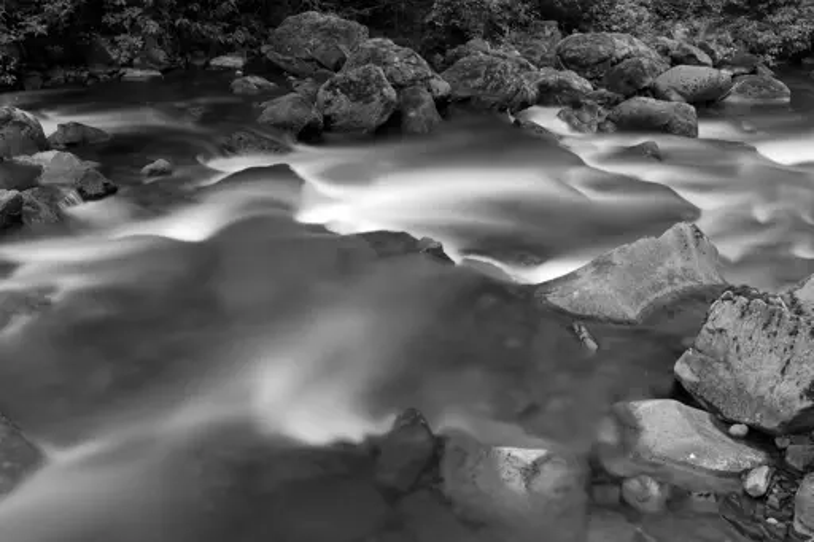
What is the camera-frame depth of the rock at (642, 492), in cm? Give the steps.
Opposite edges: (621, 494), (670, 494)
Actual size parallel to the image plane ≈ 27.2 cm
Size in the image = 670 - 621 = 49 px
Focal length ≈ 730 px
Depth = focal length * actual size / size in the image = 730 * 27.2 / 49 = 405.2 cm
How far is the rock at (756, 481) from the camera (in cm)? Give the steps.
Opposite edges: (758, 466), (758, 497)
Actual size parallel to the image plane ≈ 17.3 cm
Size in the image = 497 - 466 = 31 px
Depth = focal length * actual size / size in the image = 730 * 17.3 / 31 = 407.4 cm
